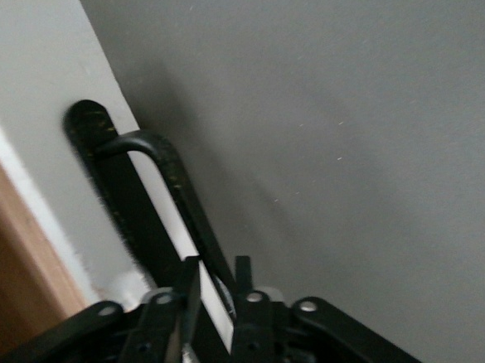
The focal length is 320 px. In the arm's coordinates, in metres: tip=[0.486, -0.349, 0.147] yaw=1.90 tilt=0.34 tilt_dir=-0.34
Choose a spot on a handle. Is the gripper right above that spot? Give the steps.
Handle: pixel (171, 189)
Where the gripper would land: (219, 289)
Offset right in the picture ≈ -0.020 m
Offset up in the picture ≈ 0.055 m
Picture right, in the arm's axes = (cos(yaw), sin(yaw)) = (cos(1.90), sin(1.90)) = (-0.323, 0.946)
Picture up, in the arm's axes = (-sin(yaw), cos(yaw)) = (-0.946, -0.323)
Move = offset right × picture right + offset up × picture up = -0.020 × (-0.323, 0.946) + 0.055 × (-0.946, -0.323) = (-0.046, -0.037) m
Target = tip + move = (0.486, -0.349) + (-0.046, -0.037) = (0.440, -0.386) m
Distance to move = √((-0.046)² + (-0.037)²) = 0.059 m
Lined up (within 0.02 m)? 0.059 ≥ 0.02, so no
